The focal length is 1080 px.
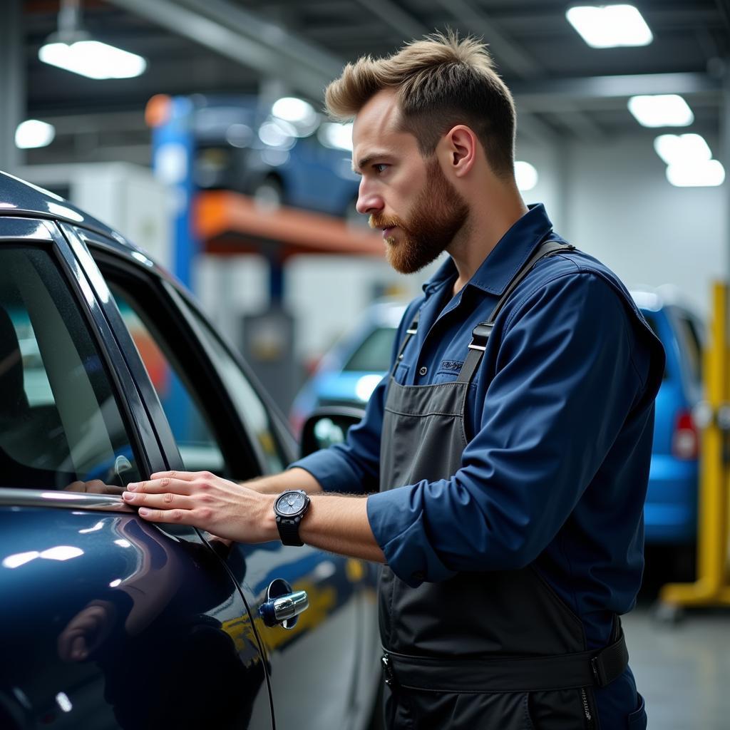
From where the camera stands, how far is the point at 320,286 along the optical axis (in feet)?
88.6

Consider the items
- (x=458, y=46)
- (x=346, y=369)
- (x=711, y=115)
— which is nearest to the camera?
(x=458, y=46)

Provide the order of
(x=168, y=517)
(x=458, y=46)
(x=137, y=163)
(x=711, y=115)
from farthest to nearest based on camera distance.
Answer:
(x=137, y=163) > (x=711, y=115) > (x=458, y=46) > (x=168, y=517)

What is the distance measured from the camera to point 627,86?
45.8ft

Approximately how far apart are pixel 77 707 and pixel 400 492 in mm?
565

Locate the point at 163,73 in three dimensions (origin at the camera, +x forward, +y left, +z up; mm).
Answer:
(18125, 3394, 4920)

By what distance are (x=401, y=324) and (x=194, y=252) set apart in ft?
24.8

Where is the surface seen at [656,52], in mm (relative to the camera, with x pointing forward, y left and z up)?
(14773, -4001, 4294)

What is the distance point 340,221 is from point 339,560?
36.5 feet

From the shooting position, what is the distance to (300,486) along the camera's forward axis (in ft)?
7.18

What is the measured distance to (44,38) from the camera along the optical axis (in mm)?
14992

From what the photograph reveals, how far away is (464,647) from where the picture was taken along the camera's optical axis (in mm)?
1723

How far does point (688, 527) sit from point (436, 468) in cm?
536

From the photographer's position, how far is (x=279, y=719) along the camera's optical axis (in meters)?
1.88

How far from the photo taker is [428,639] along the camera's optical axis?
1.77 metres

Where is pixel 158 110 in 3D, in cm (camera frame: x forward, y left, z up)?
(1027, 197, 243)

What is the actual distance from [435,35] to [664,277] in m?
20.3

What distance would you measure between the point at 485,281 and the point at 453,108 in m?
0.31

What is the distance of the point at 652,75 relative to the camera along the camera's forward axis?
1448 cm

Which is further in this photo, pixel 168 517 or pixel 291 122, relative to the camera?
pixel 291 122

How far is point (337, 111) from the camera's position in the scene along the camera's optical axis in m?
2.02

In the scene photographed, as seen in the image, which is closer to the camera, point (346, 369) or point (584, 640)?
point (584, 640)

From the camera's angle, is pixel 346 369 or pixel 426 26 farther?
pixel 426 26
